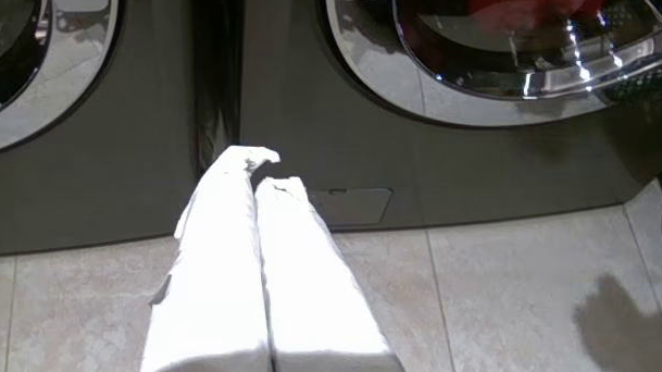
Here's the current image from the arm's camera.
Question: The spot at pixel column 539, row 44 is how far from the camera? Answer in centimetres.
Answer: The camera is 87.1 cm from the spot at pixel column 539, row 44.

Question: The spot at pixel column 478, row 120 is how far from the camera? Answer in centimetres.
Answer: The camera is 94.0 cm from the spot at pixel column 478, row 120.

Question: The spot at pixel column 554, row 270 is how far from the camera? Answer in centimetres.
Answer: The camera is 122.8 cm from the spot at pixel column 554, row 270.

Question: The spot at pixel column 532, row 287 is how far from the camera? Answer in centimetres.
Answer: The camera is 120.5 cm from the spot at pixel column 532, row 287.

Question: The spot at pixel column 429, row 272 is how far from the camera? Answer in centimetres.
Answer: The camera is 119.7 cm from the spot at pixel column 429, row 272.

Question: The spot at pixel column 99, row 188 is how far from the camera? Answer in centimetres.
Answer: The camera is 98.0 cm from the spot at pixel column 99, row 188.

